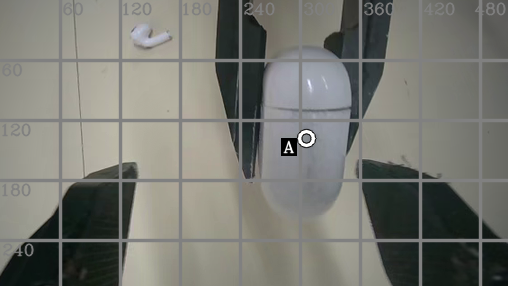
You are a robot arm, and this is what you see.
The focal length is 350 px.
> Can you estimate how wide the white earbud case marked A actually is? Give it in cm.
about 2.3 cm
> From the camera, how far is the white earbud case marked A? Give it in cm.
about 8.9 cm
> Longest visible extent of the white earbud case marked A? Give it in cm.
about 4.9 cm
